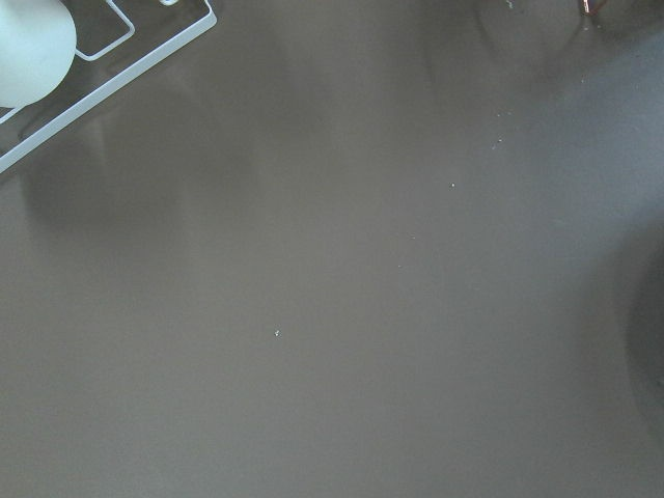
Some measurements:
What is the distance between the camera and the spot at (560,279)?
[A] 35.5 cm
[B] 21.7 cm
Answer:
[A]
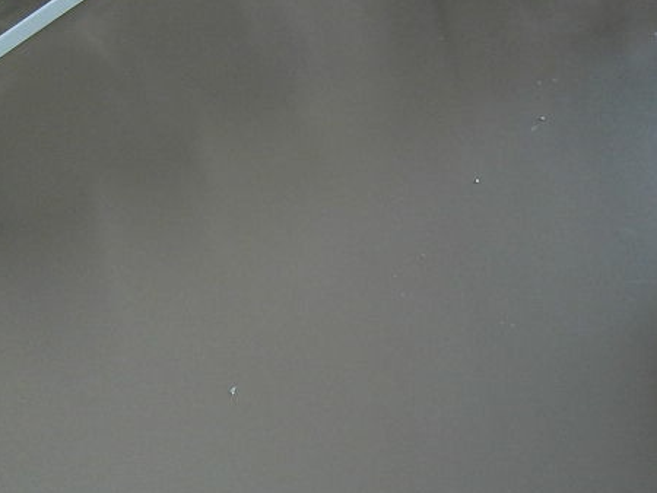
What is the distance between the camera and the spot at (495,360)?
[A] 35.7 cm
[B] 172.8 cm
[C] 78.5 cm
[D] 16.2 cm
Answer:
[A]
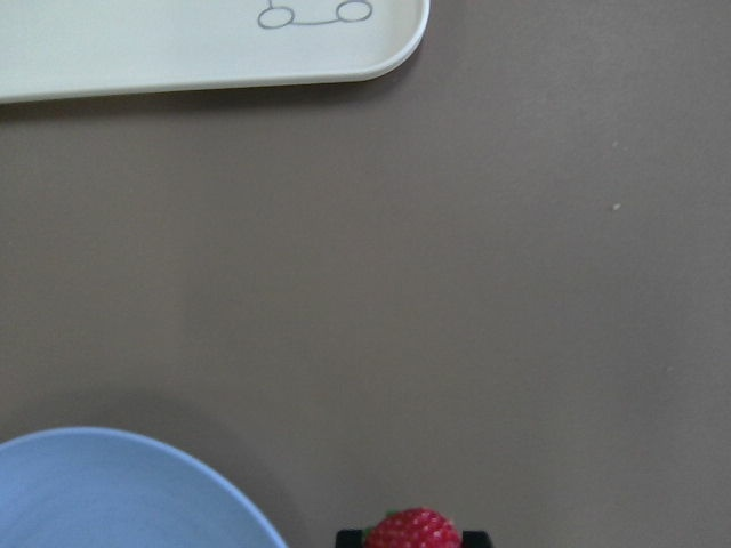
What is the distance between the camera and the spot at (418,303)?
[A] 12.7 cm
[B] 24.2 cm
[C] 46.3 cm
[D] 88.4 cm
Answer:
[B]
